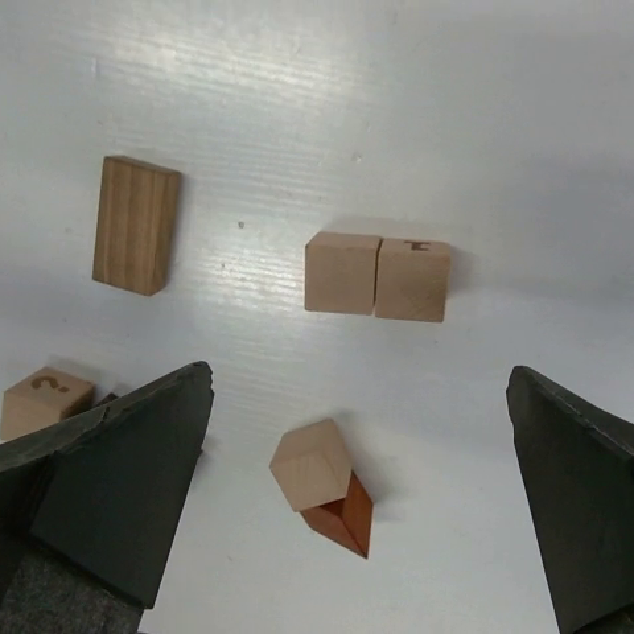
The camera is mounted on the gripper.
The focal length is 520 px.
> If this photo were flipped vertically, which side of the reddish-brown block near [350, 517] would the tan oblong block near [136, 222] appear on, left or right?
left
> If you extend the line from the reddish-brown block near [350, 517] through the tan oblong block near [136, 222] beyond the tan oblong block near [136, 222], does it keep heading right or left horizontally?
left
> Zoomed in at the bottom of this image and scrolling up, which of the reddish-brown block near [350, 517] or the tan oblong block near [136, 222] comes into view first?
the reddish-brown block
